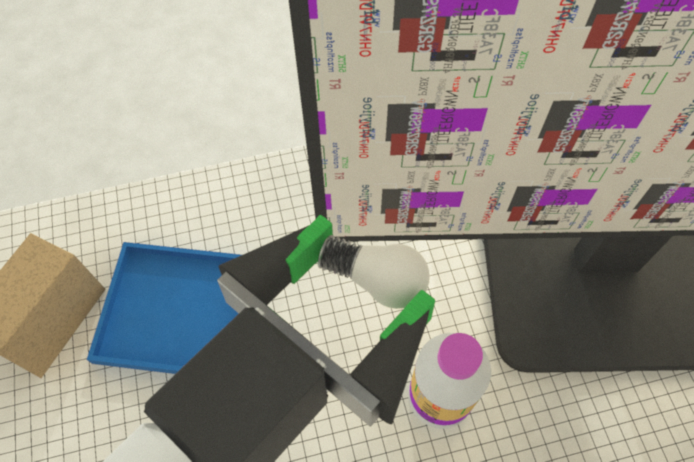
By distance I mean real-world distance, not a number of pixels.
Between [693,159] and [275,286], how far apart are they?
0.291m

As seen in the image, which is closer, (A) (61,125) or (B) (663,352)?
(B) (663,352)

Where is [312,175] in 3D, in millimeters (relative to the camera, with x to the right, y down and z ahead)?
(-23, -37, 425)

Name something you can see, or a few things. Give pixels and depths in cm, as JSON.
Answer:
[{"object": "bottle", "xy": [448, 380], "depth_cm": 45.8}, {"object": "tray", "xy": [160, 308], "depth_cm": 59.8}]

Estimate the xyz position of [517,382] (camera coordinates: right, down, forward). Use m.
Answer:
(0.148, 0.133, 0.565)

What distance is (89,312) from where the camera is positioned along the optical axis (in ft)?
1.968

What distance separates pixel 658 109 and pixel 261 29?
5.265ft

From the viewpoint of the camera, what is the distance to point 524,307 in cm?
58.6

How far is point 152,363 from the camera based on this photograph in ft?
1.849

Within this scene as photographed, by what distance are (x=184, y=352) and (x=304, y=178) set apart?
21.0 cm

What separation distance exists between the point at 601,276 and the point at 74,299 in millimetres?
475

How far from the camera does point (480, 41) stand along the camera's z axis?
31.8 centimetres

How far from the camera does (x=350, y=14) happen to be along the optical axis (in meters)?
0.301

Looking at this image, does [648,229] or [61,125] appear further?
[61,125]

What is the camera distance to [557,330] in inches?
22.68

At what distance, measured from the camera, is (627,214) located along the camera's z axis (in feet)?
1.572

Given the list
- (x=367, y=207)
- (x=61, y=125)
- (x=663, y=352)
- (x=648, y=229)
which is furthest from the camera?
(x=61, y=125)

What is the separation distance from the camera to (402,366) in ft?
0.842
